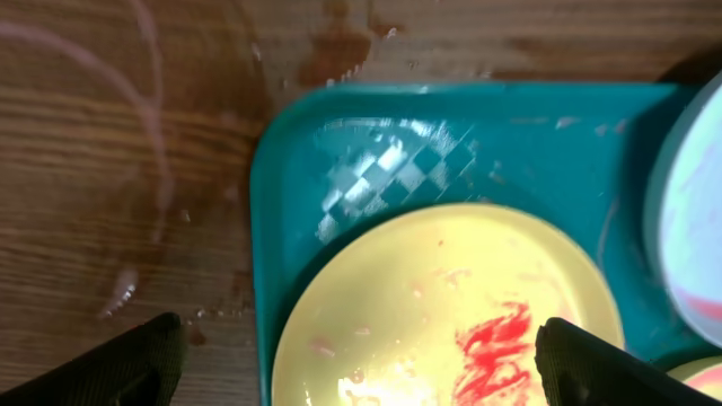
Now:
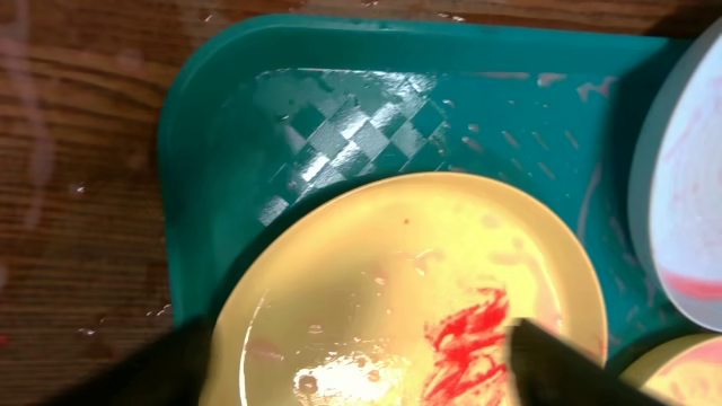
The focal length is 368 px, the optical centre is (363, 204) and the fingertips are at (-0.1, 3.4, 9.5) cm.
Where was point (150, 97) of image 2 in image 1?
[242, 145]
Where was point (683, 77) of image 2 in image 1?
[687, 122]
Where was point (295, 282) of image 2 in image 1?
[347, 292]
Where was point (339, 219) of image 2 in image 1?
[383, 241]
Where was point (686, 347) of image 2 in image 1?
[703, 368]
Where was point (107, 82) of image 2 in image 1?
[212, 135]
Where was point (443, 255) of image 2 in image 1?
[472, 273]
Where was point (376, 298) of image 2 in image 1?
[413, 308]
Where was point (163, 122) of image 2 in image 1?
[254, 164]
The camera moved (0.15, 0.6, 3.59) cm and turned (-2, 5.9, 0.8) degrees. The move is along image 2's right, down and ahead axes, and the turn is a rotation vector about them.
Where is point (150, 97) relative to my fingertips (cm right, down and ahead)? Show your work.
Same point in image 1: (242, 145)
Lens distortion: small
Corrected for the turn = (242, 145) rotated by (2, -5.9, -0.8) degrees = (196, 131)
Shift in x = 196 - 150 = 46 px
Pixels from centre = 196 - 363 = -167 px
Depth = (focal length * move right - pixels from centre * move ahead) / shift = (368 * 0.15 - (-167) * 3.59) / 46 = (55.2 - (-599.53)) / 46 = 654.73 / 46 = 14.2 cm
Right of the camera = (x - centre x) * depth / focal length = (150 - 363) * 14.2 / 368 = -8.2 cm
Down from the camera = (y - centre y) * depth / focal length = (97 - 204) * 14.2 / 368 = -4.1 cm
Offset = (right, down, depth) - fingertips = (-8.2, -4.1, 14.2) - (-0.1, 3.4, 9.5) = (-8.1, -7.5, 4.7) cm
Between the fingers? no
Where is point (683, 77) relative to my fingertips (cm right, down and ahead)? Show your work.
Same point in image 1: (687, 122)
Lens distortion: small
Corrected for the turn = (687, 122) rotated by (2, -5.9, -0.8) degrees = (626, 111)
Shift in x = 626 - 683 = -57 px
Pixels from centre = 626 - 363 = 263 px
Depth = (focal length * move right - pixels from centre * move ahead) / shift = (368 * 0.15 - 263 * 3.59) / (-57) = (55.2 - 944.17) / (-57) = -888.97 / (-57) = 15.6 cm
Right of the camera ~ 13.8 cm
Down from the camera ~ -5.5 cm
Offset = (right, down, depth) - fingertips = (13.8, -5.5, 15.6) - (-0.1, 3.4, 9.5) = (13.9, -8.9, 6.1) cm
Between the fingers? no
